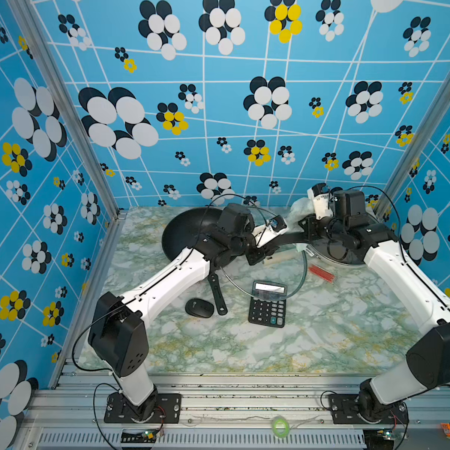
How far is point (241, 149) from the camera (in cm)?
104.2
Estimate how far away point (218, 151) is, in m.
1.046
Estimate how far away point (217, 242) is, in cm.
61.7
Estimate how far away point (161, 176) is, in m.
1.132
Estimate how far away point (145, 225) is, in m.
1.194
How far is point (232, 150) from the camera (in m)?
1.045
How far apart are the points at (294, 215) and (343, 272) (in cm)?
39.1
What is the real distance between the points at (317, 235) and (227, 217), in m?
0.278
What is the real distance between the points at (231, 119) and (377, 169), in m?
0.608
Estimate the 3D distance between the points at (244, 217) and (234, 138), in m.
0.494
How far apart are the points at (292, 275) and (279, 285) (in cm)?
10.6
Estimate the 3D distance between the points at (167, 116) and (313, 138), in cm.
52.3
